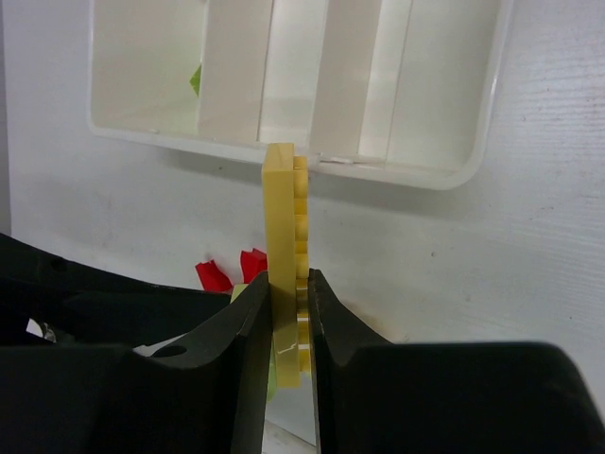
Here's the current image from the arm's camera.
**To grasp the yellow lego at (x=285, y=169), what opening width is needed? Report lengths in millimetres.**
14

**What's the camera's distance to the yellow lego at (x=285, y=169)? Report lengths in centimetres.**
11.2

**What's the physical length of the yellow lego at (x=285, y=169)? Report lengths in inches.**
3.8

